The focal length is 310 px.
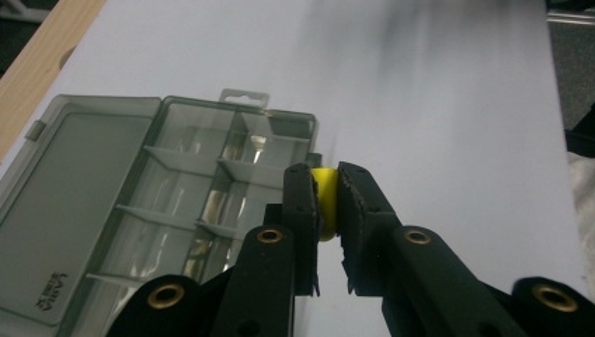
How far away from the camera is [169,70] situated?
12.64 inches

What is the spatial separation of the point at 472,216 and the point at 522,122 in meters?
0.105

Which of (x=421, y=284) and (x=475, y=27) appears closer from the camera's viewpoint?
(x=421, y=284)

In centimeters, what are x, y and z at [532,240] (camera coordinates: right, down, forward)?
(17.8, 5.5, 22.9)

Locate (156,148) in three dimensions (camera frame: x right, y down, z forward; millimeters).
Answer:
(-109, -16, 235)

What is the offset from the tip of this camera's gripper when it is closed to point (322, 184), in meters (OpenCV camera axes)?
(-0.002, -0.003, -0.023)

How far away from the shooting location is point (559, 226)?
0.232 metres

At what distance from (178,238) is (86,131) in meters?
0.146

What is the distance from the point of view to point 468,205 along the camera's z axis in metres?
0.243

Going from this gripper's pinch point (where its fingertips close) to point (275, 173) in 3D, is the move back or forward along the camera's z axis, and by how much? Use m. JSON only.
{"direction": "forward", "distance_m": 0.114}

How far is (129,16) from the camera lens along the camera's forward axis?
1.174 feet

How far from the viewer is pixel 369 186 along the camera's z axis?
82 mm

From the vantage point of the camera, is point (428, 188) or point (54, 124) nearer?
point (428, 188)

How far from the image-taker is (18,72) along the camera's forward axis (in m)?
0.356

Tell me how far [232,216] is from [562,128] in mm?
295

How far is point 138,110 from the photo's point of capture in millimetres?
278

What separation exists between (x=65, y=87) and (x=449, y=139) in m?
0.389

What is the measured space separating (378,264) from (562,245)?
0.775 ft

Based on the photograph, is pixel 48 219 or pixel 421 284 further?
pixel 48 219

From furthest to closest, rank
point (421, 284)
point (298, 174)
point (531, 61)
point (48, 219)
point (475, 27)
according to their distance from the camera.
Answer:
point (475, 27) → point (531, 61) → point (48, 219) → point (298, 174) → point (421, 284)

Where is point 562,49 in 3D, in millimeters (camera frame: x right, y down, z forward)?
(944, -425, 1080)

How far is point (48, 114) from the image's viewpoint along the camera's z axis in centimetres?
30.0

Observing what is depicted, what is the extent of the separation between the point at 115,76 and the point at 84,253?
0.186 meters

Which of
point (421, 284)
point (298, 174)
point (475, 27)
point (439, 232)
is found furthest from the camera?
point (475, 27)

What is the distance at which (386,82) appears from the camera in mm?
295

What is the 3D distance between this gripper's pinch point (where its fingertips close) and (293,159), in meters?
0.155

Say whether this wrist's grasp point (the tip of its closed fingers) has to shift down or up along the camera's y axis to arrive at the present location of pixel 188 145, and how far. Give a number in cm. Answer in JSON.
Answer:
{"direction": "up", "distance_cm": 2.9}
